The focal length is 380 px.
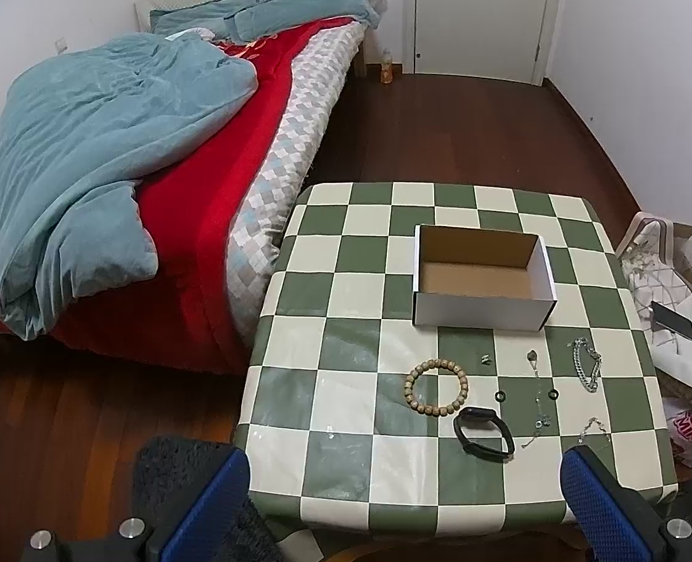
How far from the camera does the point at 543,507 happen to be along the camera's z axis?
0.323 metres

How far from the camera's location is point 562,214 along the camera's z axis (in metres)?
0.620

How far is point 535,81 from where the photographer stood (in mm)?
2110

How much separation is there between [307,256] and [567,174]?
139.9 centimetres

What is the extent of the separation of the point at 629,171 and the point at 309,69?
4.369ft

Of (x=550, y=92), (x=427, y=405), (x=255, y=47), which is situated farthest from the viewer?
(x=550, y=92)

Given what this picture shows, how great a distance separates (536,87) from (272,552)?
9.126 ft

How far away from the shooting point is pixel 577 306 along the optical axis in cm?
48.9

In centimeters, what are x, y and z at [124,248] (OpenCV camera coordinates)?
(-36.7, -6.5, 54.6)

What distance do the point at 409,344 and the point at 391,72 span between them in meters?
2.299

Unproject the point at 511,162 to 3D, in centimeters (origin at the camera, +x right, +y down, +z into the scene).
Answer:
(70.2, -54.3, 149.4)

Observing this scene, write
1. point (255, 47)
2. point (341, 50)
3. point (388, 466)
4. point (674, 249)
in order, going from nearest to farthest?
point (388, 466) < point (674, 249) < point (341, 50) < point (255, 47)

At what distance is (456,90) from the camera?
204.7 cm

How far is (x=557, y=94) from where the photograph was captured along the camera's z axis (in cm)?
192.7

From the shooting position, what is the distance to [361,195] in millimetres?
693

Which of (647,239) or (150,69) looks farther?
(150,69)

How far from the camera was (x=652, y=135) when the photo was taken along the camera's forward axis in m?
1.027

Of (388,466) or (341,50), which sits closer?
(388,466)

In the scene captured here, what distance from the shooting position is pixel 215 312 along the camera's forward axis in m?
0.643

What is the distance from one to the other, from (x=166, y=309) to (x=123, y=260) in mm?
151

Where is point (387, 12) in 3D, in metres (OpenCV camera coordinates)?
(0.174, -1.704, 1.930)

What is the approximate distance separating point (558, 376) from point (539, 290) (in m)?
0.122

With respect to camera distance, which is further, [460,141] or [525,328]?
[460,141]
